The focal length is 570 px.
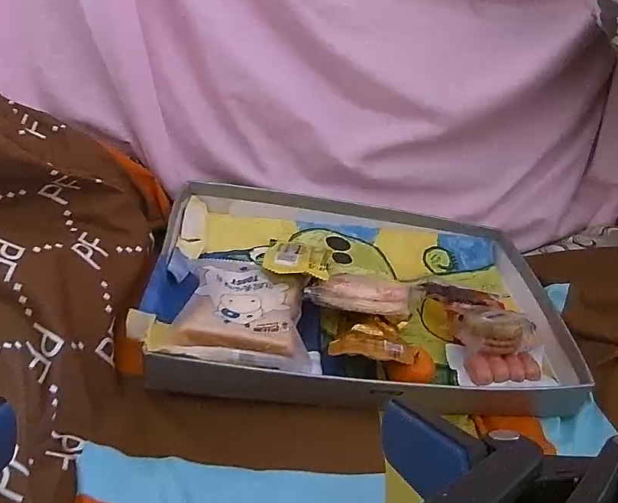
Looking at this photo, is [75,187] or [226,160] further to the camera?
[226,160]

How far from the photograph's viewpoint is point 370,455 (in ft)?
1.21

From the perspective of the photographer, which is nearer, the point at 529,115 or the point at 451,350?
the point at 451,350

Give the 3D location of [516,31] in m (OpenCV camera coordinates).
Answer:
(0.252, -0.253, 0.607)

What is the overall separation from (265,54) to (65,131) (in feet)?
0.71

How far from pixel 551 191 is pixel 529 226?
54 mm

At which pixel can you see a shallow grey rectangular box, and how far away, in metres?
(354,394), 0.381 metres

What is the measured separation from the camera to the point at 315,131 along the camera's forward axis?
0.58 metres

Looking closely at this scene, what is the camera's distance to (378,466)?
362 mm

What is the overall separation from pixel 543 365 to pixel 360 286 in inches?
7.09

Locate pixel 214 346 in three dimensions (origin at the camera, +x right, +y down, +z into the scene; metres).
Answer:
(-0.063, 0.064, 0.378)

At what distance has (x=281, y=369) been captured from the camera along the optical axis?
0.37 metres

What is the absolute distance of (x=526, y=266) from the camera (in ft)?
1.83

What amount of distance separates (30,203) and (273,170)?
0.864 ft

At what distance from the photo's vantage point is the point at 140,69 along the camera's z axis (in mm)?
519

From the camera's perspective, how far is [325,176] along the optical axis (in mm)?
594

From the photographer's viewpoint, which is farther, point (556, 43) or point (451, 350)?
point (556, 43)

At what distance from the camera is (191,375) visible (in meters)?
0.37
